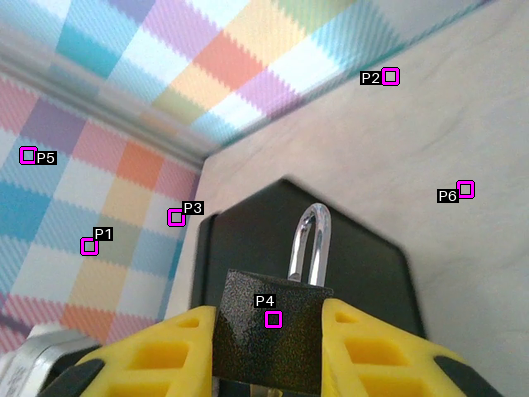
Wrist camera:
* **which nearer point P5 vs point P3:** point P5
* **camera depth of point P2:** 40.5 centimetres
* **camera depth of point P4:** 8.8 centimetres
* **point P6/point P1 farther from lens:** point P1
